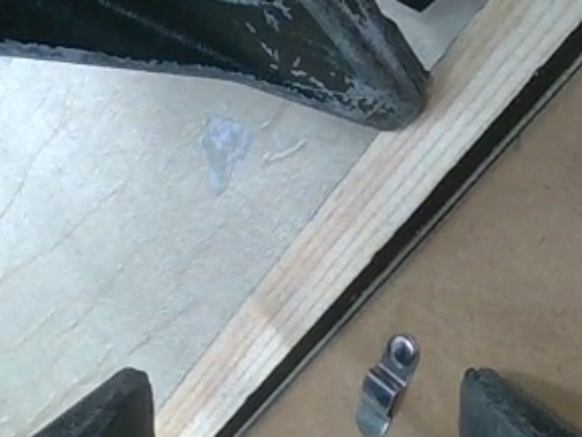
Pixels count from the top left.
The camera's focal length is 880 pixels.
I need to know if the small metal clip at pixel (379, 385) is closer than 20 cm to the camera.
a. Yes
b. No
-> a
